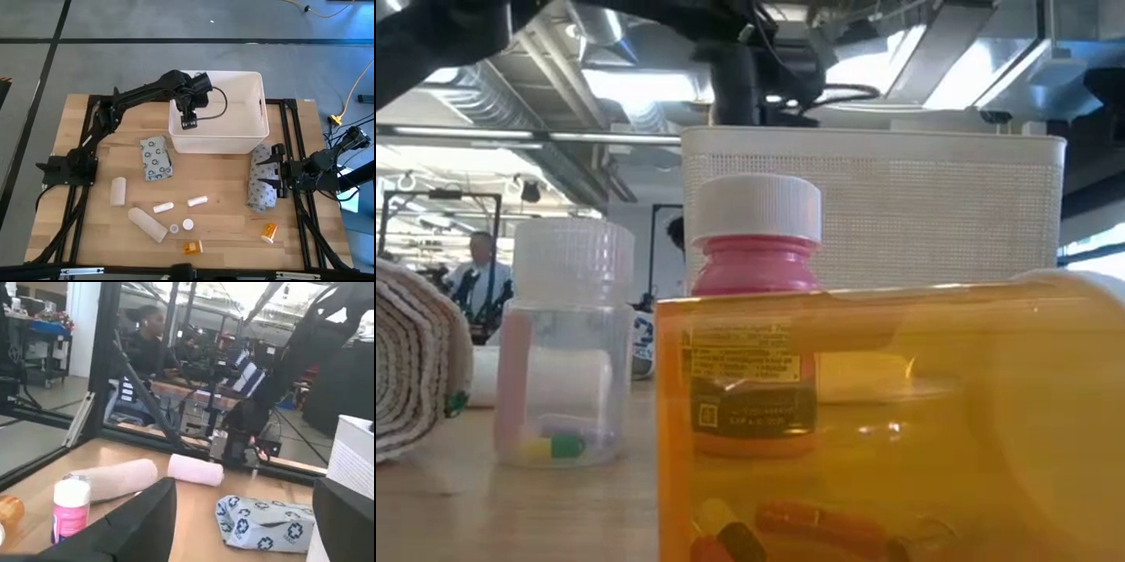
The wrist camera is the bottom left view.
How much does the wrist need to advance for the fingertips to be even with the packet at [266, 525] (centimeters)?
27.8 cm
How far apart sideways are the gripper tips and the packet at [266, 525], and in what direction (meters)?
right by 0.071 m
